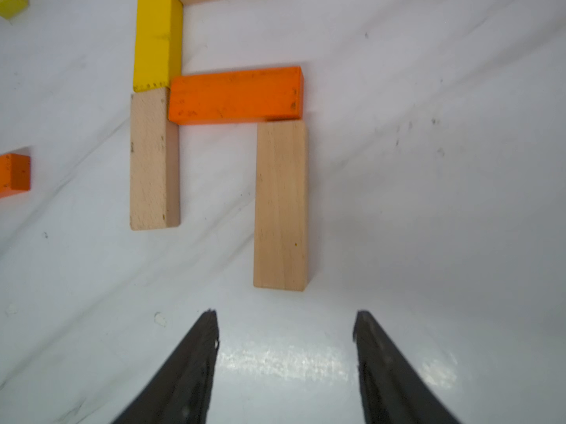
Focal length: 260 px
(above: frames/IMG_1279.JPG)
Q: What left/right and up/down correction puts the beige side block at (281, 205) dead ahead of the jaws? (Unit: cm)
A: left: 0.2 centimetres / up: 1.0 centimetres
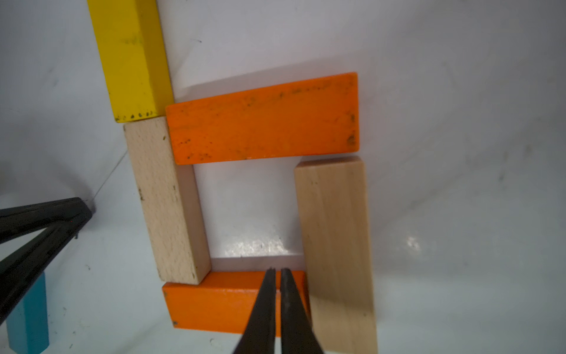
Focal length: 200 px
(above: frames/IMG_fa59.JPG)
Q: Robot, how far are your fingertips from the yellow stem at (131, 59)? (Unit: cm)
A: ~12.5 centimetres
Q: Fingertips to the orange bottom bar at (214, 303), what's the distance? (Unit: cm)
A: ~4.7 centimetres
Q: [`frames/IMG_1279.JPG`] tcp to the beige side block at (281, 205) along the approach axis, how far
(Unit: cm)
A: ~6.3 centimetres
